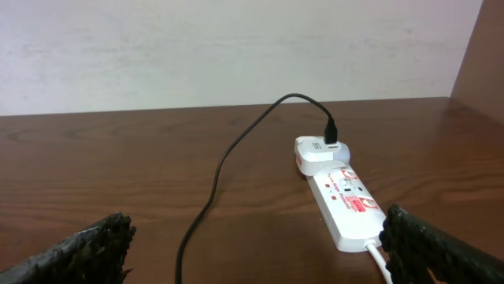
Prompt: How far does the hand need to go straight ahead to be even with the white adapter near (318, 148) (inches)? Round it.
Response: 10 inches

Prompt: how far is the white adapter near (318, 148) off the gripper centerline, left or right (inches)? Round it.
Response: right by 4 inches

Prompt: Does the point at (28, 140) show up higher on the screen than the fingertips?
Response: yes

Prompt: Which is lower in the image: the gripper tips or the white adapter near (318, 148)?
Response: the gripper tips

